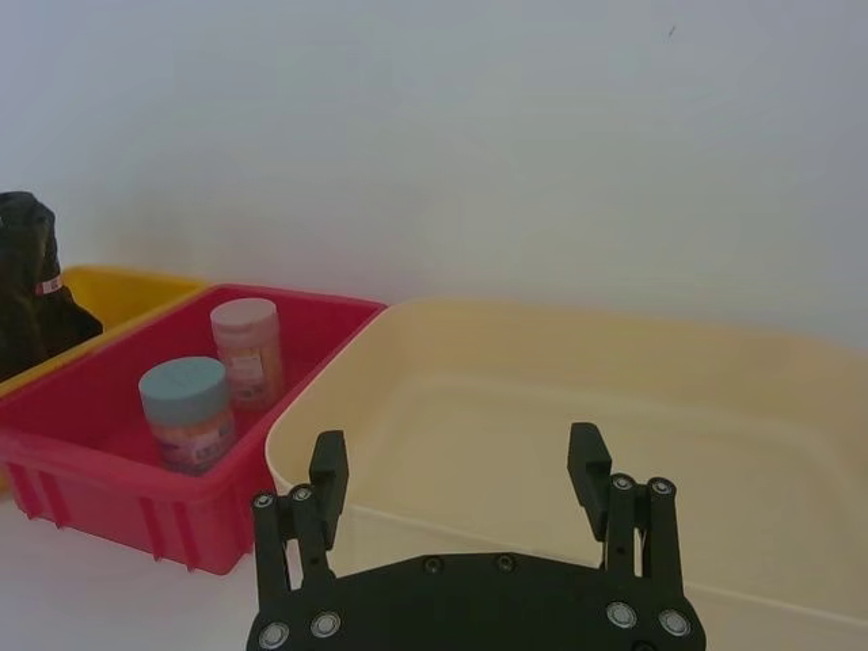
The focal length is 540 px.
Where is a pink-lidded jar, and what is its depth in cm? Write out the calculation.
Location: (246, 324)
Opposite edges: (242, 298), (253, 409)
Size in the image = √((253 - 242)² + (409 - 298)²) = 112 px
Physical size ≈ 8.9 cm
Depth = focal length · physical size / size in the image = 540 · 8.9 / 112 = 42.9 cm
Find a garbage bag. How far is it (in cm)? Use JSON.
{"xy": [44, 322], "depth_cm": 45.0}
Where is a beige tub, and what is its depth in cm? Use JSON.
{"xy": [456, 396], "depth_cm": 45.1}
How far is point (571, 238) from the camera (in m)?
0.423
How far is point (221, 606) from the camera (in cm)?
27.9
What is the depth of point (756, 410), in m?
0.410
